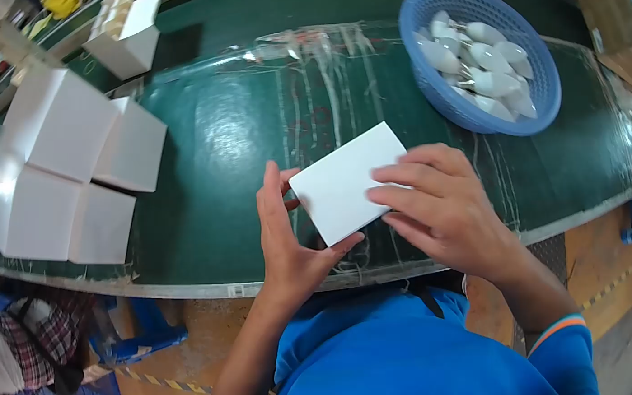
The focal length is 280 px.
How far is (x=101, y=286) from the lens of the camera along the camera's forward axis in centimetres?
37.6

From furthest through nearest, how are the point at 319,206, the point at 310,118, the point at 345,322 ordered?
the point at 310,118 → the point at 345,322 → the point at 319,206

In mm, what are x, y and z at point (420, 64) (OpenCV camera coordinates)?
(136, -165, 303)

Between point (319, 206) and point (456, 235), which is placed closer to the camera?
point (456, 235)

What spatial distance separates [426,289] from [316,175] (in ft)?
0.916

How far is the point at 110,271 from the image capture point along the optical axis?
383 millimetres

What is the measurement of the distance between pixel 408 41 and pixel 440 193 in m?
0.232

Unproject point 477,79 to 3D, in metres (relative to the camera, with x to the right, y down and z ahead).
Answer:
(0.233, -0.162, 0.320)

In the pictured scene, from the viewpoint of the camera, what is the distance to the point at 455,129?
0.391m

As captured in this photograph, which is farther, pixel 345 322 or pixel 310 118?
pixel 310 118

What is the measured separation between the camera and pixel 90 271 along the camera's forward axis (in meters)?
0.386

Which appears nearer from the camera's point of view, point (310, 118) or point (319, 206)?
point (319, 206)

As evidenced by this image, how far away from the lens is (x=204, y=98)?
0.425m

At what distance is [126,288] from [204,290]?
16.0 centimetres

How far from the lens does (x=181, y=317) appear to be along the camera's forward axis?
1.131m

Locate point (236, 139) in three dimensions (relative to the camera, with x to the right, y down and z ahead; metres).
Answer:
(-0.119, -0.087, 0.400)

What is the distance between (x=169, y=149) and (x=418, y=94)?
418mm

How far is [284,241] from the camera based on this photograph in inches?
9.55

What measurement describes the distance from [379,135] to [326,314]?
10.93 inches

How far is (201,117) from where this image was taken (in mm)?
415

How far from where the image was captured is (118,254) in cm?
36.8

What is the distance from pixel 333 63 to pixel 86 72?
64.4cm

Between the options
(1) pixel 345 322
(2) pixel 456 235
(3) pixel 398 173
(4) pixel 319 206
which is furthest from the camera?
(1) pixel 345 322
